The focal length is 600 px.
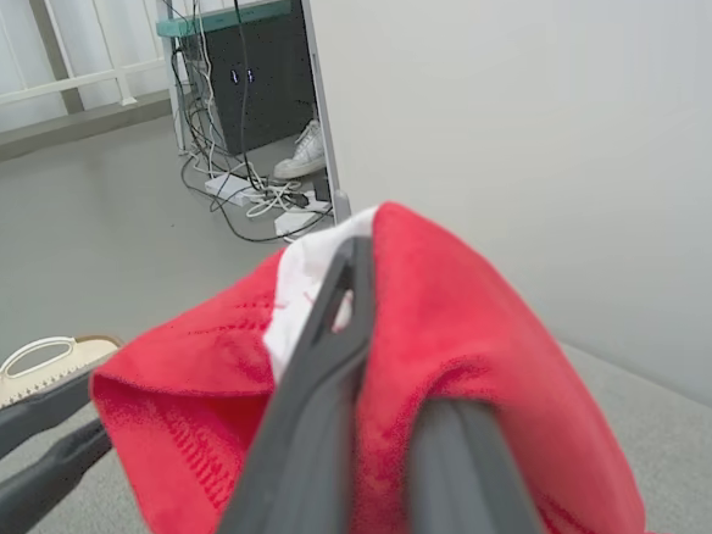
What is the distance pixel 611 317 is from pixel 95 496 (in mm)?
614

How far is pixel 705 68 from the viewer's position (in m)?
0.54

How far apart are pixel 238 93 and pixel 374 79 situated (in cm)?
116.9

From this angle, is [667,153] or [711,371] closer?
[667,153]

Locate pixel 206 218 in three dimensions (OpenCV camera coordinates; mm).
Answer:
(-447, -149, 1806)

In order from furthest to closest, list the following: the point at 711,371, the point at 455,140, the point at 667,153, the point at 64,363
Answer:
the point at 64,363
the point at 455,140
the point at 711,371
the point at 667,153

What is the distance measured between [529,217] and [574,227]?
0.07m

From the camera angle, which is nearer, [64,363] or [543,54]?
[543,54]

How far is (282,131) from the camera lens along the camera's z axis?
2.11 m

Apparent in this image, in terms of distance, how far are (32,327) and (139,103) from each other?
1576 millimetres

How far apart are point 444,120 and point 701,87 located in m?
0.37

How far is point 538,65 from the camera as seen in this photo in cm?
68.8

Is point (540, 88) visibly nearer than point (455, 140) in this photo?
Yes

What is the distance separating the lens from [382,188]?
40.81 inches

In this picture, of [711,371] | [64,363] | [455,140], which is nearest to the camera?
[711,371]

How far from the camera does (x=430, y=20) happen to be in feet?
2.61

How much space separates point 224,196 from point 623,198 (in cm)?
137.4

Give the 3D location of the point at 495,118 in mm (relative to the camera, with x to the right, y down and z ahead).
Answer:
(187, -199, 776)

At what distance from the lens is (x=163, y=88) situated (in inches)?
108.48

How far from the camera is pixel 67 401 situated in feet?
0.81

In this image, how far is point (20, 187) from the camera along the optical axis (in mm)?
2394

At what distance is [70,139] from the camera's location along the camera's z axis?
8.719 ft

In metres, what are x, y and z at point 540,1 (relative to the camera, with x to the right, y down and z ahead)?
(0.212, -0.305, 0.651)
